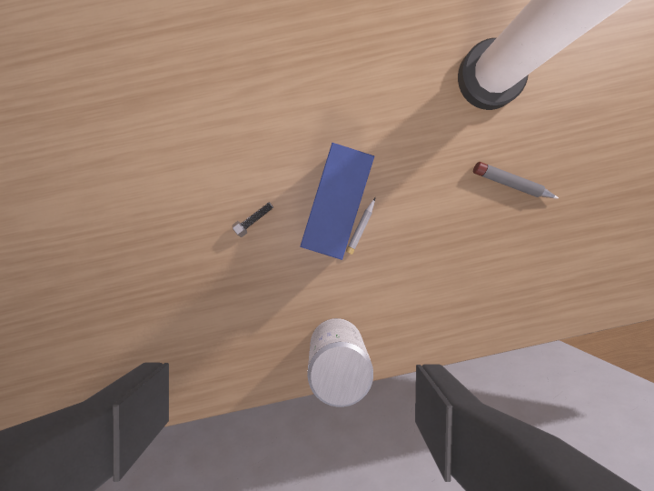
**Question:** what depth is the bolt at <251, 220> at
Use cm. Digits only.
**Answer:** 45.7

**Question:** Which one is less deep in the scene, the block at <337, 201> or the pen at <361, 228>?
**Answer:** block

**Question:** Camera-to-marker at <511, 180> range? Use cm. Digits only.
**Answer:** 45.8

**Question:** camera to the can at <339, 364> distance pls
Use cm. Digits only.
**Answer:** 36.9

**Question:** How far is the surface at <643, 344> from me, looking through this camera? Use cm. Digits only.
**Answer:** 121.3

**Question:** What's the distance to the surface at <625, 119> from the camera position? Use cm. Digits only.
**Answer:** 47.4

